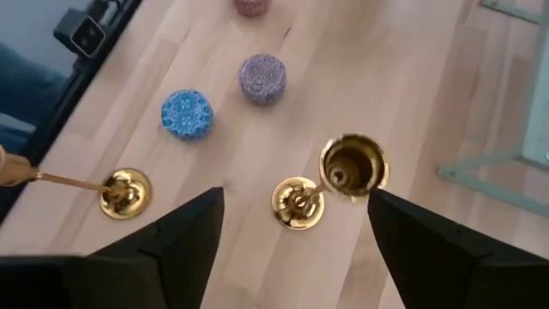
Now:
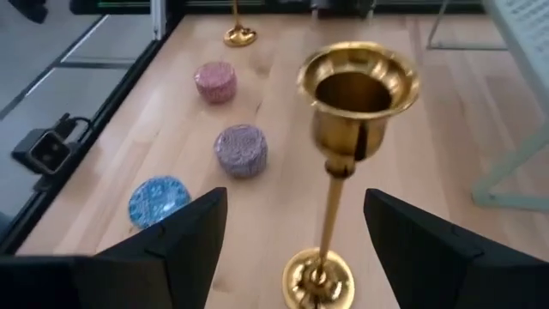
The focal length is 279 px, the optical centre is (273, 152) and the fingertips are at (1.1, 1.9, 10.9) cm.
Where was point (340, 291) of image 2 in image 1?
[313, 211]
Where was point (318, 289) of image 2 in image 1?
[297, 209]
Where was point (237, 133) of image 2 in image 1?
[262, 64]
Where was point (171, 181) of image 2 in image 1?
[198, 97]
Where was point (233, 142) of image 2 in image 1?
[257, 73]
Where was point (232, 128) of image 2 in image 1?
[259, 57]
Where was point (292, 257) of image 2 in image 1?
[286, 179]
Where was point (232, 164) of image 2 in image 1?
[252, 93]
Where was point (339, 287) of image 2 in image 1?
[313, 208]
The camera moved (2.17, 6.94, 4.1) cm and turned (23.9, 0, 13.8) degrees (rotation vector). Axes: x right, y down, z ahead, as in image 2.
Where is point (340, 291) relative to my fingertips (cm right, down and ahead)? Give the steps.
Same point in image 1: (313, 211)
Lens distortion: small
Without the rotation = (313, 211) rotated by (-23.9, 0, -13.8) degrees = (352, 337)
Parallax in y = 337 − 291 = 46 px
Pixels from centre = 337 − 152 = 185 px
Depth = (focal length × move down − pixels from centre × move ahead) ÷ parallax = (279 × 6.94 − 185 × 4.1) ÷ 46 = (1936.26 − 758.5) ÷ 46 = 1177.76 ÷ 46 = 25.6 cm
Right of the camera = (x − centre x) × depth ÷ focal length = (340 − 273) × 25.6 ÷ 279 = 6.1 cm
Down from the camera = (y − centre y) × depth ÷ focal length = (291 − 152) × 25.6 ÷ 279 = 12.8 cm
Offset = (right, down, depth) − fingertips = (6.1, 12.8, 25.6) − (1.1, 1.9, 10.9) = (5.0, 10.9, 14.7) cm
Between the fingers? no
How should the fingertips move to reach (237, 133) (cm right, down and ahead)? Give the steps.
Same point in image 1: (262, 64)
Lens distortion: small
Without the rotation = (262, 64) rotated by (-23.9, 0, -13.8) degrees = (256, 187)
Parallax in y = 187 − 133 = 54 px
Pixels from centre = 187 − 152 = 35 px
Depth = (focal length × move down − pixels from centre × move ahead) ÷ parallax = (279 × 6.94 − 35 × 4.1) ÷ 54 = (1936.26 − 143.5) ÷ 54 = 1792.76 ÷ 54 = 33.2 cm
Right of the camera = (x − centre x) × depth ÷ focal length = (237 − 273) × 33.2 ÷ 279 = -4.3 cm
Down from the camera = (y − centre y) × depth ÷ focal length = (133 − 152) × 33.2 ÷ 279 = -2.3 cm
Offset = (right, down, depth) − fingertips = (-4.3, -2.3, 33.2) − (1.1, 1.9, 10.9) = (-5.4, -4.2, 22.3) cm
Between the fingers? no
